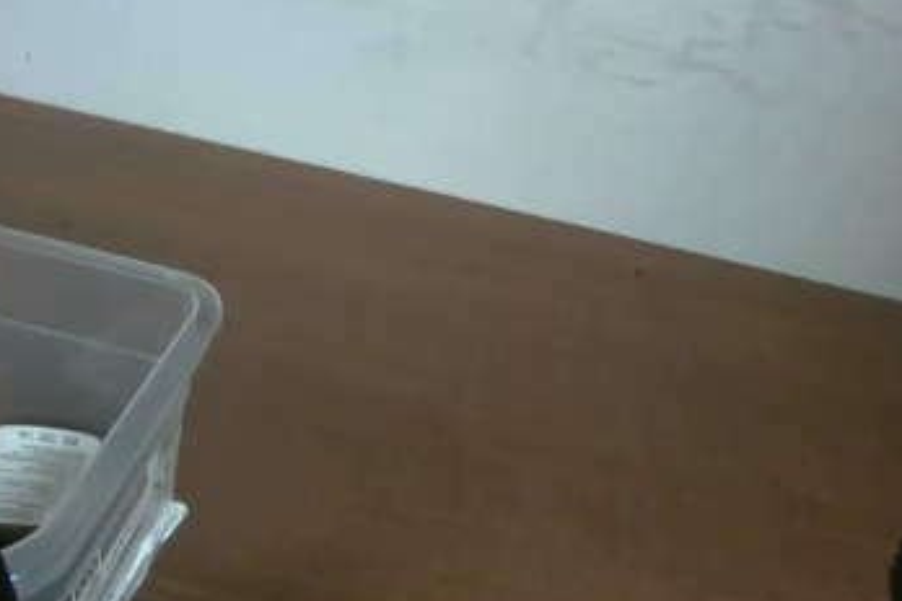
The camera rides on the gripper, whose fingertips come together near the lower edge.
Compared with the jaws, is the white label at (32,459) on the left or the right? left
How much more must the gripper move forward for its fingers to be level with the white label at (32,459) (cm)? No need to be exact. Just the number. 14
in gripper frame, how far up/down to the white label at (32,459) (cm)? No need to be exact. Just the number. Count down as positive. 9
